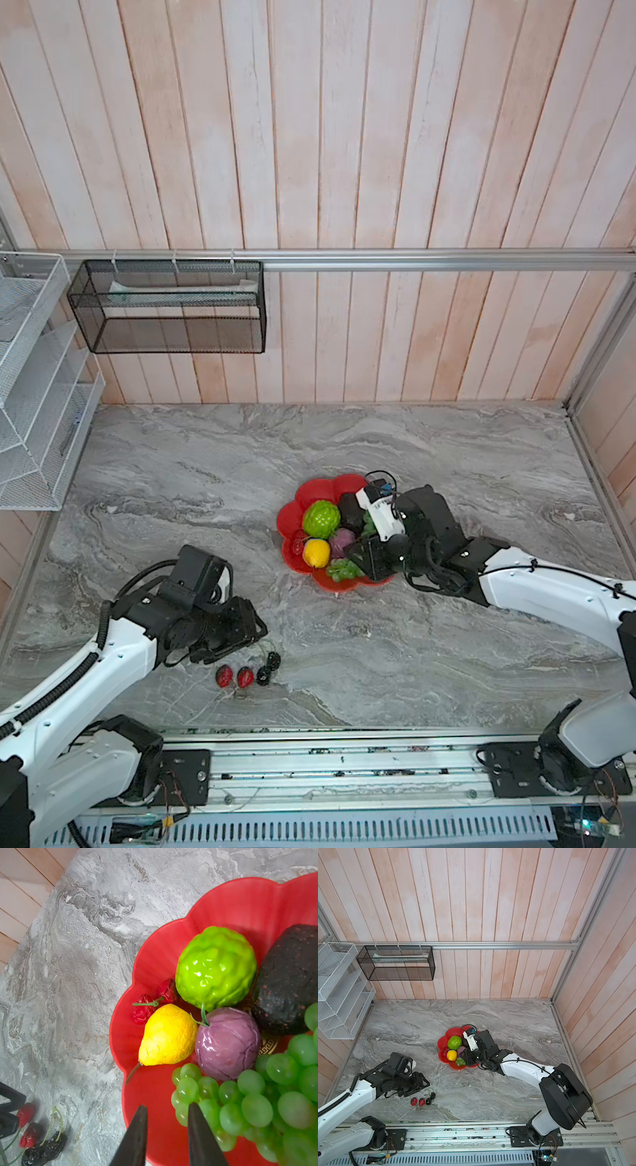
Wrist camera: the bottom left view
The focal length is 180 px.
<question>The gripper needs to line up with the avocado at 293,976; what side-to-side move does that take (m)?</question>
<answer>Looks like 0.091 metres to the right.</answer>
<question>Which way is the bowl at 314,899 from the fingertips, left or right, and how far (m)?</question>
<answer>From here, 0.126 metres to the right.</answer>
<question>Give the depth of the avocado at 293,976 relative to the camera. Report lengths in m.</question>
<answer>About 0.128 metres.</answer>
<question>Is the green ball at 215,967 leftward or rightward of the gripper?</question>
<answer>Right, judging by the image.</answer>
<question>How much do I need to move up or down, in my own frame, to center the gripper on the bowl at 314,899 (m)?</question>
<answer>About 0.095 metres up.</answer>
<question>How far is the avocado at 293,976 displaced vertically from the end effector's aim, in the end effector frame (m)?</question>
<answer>Estimate: 0.049 metres up.</answer>
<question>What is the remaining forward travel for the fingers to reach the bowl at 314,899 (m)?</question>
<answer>0.112 metres along the approach axis.</answer>
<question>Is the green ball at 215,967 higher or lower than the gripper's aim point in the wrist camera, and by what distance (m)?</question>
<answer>Go 0.051 metres up.</answer>
